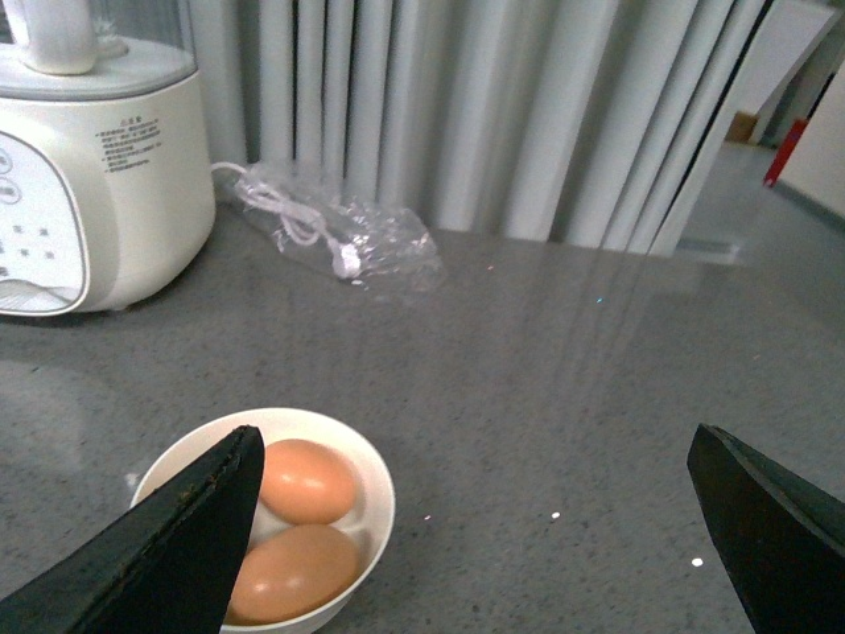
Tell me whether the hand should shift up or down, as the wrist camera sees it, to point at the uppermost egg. down
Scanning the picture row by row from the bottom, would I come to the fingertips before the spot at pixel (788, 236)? Yes.
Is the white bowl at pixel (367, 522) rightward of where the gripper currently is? No.
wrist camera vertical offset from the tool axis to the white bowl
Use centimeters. down 15
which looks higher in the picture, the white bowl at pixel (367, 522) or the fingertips The fingertips.
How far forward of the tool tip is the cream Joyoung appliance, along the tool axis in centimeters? 27
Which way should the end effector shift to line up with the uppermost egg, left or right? left
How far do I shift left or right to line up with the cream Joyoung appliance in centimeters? left 22
